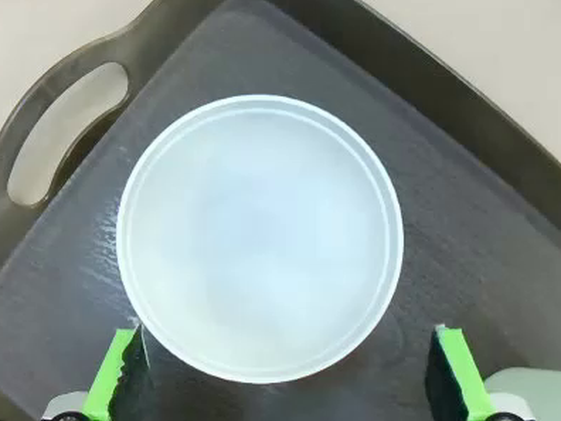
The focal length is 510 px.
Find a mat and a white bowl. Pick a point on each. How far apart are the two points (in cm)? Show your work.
Mat: at (516, 262), depth ≈ 27.0 cm
White bowl: at (259, 236), depth ≈ 24.2 cm
Gap in the image plane ≈ 14.4 cm
Depth gap = 27.0 − 24.2 = 2.8 cm
Distance = √(gap in the image plane² + depth gap²) = √(14.4² + 2.8²) = 14.7 cm
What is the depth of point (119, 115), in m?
0.252
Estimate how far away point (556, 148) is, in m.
0.291
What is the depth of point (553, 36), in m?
0.307
